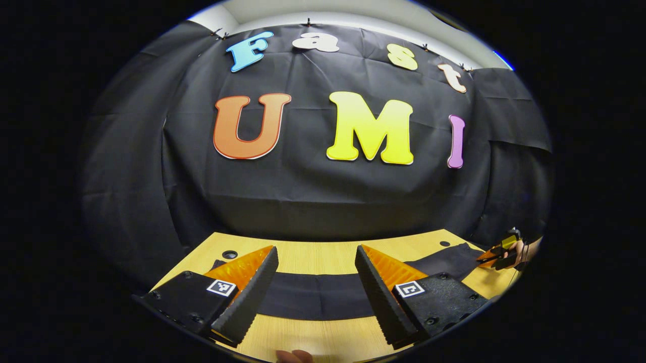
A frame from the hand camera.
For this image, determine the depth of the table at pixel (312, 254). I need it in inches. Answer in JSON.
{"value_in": 17.4}
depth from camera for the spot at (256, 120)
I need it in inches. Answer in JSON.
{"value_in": 18.1}
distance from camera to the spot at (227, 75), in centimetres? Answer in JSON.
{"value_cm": 41.3}
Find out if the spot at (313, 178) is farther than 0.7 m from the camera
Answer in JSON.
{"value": false}
